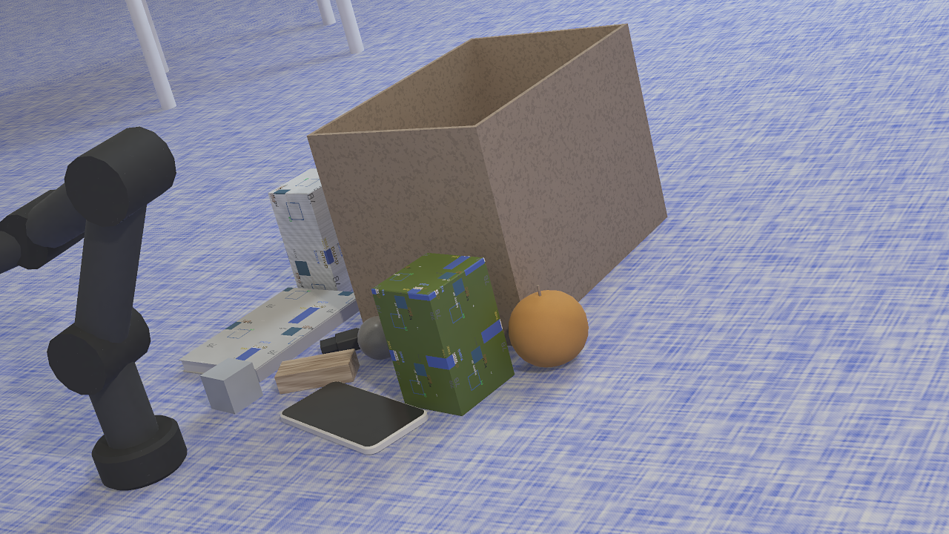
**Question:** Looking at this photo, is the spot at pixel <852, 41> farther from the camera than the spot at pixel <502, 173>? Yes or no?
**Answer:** Yes.

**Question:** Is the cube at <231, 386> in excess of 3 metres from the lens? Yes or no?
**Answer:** No.

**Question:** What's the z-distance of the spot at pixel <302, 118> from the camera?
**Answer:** 2.34 metres.

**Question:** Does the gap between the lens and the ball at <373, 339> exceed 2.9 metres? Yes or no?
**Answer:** No.

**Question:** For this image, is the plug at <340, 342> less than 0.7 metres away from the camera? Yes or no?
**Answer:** No.

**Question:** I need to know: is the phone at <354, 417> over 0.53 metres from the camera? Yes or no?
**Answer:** Yes.

